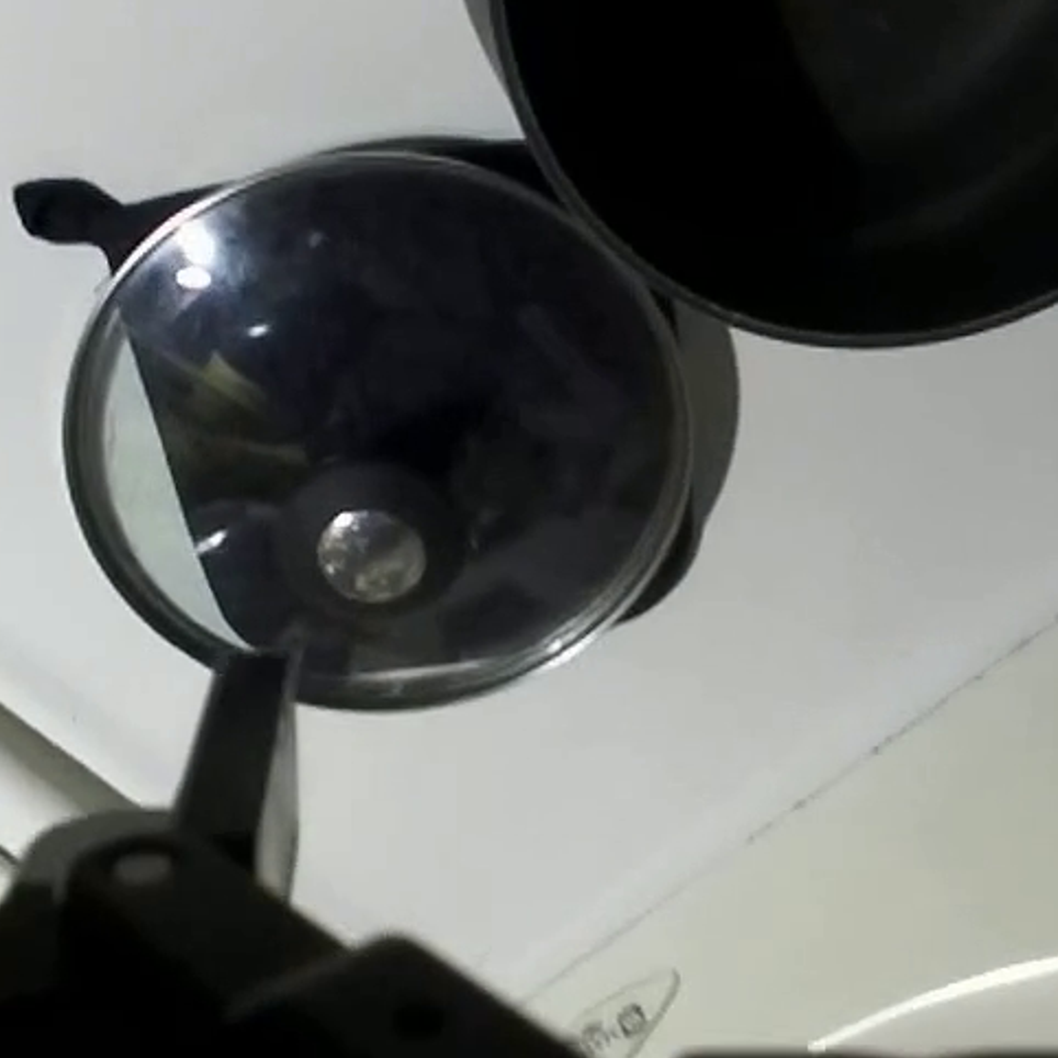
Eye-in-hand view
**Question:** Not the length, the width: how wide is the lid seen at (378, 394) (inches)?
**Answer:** around 7.4 in

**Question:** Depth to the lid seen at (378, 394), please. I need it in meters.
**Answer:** around 0.481 m

